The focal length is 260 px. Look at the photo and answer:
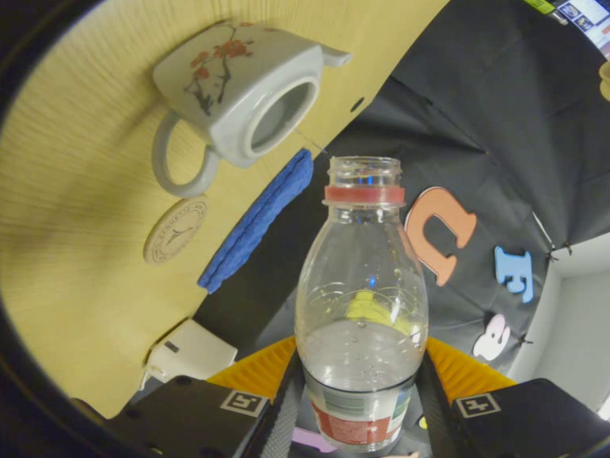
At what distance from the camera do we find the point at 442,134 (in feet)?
2.798

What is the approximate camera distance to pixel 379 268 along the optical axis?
9.4 cm

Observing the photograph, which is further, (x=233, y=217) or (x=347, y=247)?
(x=233, y=217)

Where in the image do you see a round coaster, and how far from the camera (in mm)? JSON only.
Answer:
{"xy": [175, 229], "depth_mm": 286}

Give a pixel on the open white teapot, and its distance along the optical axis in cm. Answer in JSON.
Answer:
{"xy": [227, 90], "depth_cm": 7.9}

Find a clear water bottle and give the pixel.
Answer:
(362, 305)

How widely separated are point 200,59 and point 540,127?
1078 millimetres

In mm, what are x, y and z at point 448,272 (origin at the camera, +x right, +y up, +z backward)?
(508, -186, -807)

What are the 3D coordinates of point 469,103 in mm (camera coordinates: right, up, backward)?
(573, 531, -688)

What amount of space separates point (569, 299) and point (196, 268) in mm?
2926

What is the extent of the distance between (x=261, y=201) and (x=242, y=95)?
41.9 centimetres

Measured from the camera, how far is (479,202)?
2.905 feet

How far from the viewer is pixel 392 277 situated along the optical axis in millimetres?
93

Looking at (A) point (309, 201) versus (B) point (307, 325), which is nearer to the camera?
(B) point (307, 325)

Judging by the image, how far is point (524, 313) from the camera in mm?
892

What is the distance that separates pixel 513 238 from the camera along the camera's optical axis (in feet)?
3.064

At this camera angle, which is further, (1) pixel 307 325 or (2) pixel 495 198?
(2) pixel 495 198

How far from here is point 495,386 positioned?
0.197 ft

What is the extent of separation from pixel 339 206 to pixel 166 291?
0.378 meters

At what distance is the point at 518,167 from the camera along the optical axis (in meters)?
0.799
